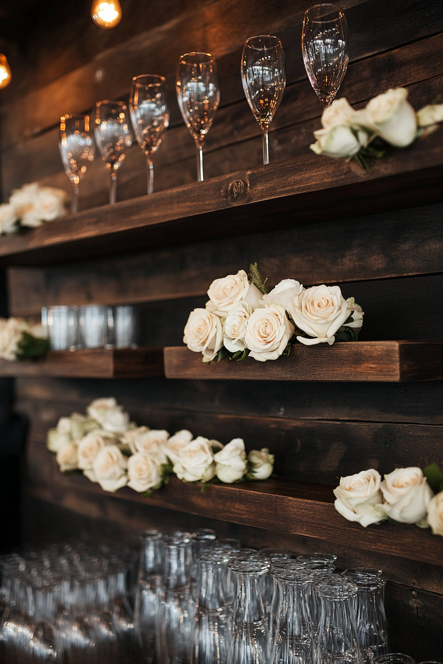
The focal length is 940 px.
Q1. Tell me the distance from the viewpoint to the champagne glass on shelf at x=198, y=97. (in m) Return JSON.
A1. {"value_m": 1.62}

Q2. The glass tumbler at x=61, y=326 is how far from the camera? (in m) Return JSON.
A2. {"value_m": 1.95}

Q3. distance camera the surface at x=206, y=266
(in m) Return JSON.
A3. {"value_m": 1.85}

Q4. What's the range from the camera to the rose garland at x=146, y=453? (in m) Return JSON.
A4. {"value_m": 1.71}

Q5. Is the camera more than 2.4 m away from the champagne flute at x=263, y=81? Return JSON.
A5. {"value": false}

